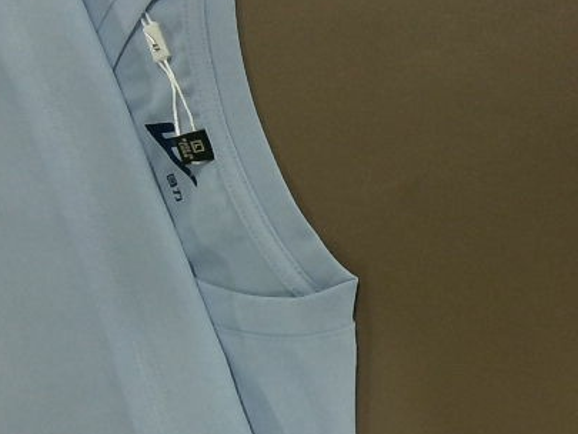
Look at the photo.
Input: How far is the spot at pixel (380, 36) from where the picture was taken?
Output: 10.8 inches
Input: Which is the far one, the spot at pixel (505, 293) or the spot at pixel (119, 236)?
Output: the spot at pixel (119, 236)
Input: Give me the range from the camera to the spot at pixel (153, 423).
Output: 12.0 inches
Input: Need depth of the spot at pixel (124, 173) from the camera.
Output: 12.1 inches
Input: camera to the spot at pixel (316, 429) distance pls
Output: 11.1 inches
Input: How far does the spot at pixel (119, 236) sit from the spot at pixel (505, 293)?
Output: 6.8 inches
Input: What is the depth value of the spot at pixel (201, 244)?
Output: 11.8 inches
